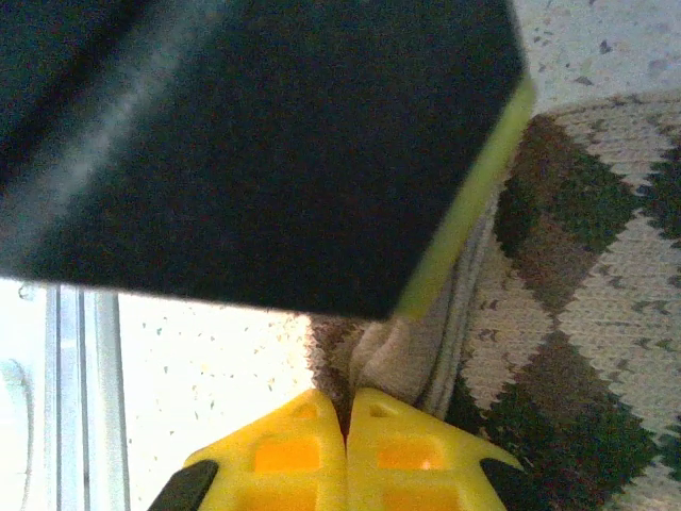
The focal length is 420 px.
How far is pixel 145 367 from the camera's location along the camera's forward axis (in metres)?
0.174

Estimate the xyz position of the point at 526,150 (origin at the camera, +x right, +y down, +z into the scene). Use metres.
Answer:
(0.041, -0.024, 0.091)

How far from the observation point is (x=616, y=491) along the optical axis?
0.245 ft

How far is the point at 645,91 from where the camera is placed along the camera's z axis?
8.2cm

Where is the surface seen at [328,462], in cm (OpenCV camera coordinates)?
(-0.2, 3.1, 6.3)

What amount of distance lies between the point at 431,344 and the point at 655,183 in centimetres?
5.3

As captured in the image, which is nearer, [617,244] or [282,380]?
[617,244]

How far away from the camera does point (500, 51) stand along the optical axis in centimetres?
5.1

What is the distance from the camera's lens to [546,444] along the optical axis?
0.268 ft

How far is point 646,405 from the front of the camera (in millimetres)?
73

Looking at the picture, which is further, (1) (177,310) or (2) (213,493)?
(1) (177,310)

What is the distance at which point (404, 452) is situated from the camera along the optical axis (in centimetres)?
7.2

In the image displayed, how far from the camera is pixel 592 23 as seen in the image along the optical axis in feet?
0.296

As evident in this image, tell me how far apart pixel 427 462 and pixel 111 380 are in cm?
17.0

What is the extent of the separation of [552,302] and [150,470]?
158mm

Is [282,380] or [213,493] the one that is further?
[282,380]

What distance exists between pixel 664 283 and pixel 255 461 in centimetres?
7.8

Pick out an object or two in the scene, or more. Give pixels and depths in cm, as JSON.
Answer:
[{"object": "sock", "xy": [596, 319], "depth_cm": 8.0}]
